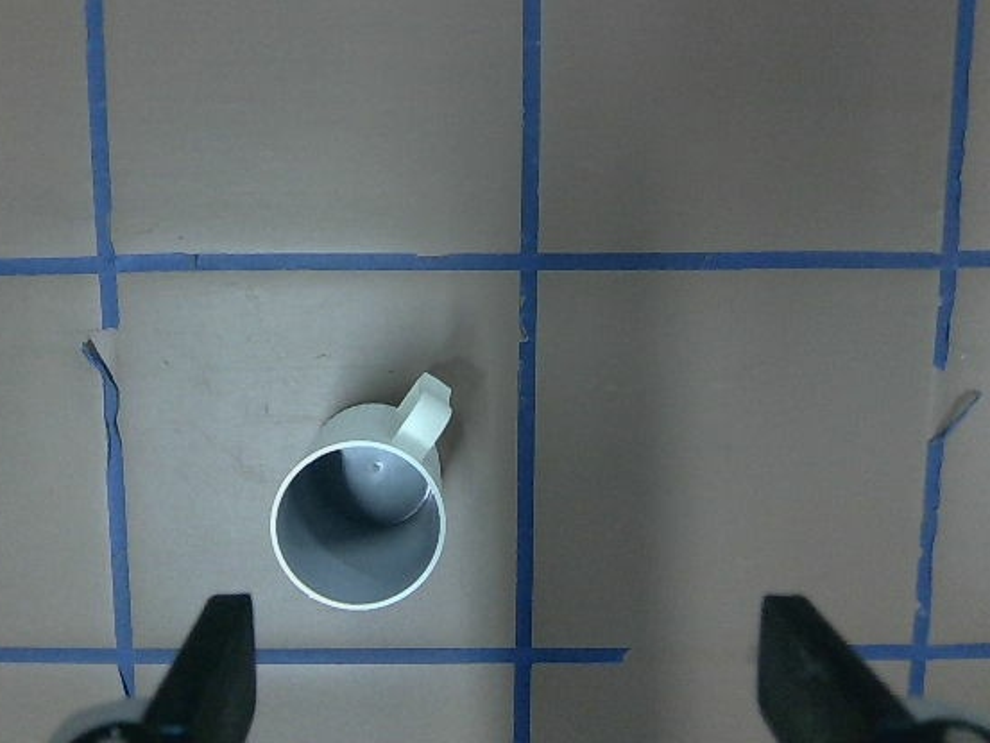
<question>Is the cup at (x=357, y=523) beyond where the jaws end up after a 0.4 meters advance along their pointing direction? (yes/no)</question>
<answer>No.</answer>
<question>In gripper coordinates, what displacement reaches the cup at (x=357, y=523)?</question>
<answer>Shift 5.7 centimeters left, 9.1 centimeters down and 29.8 centimeters forward.</answer>
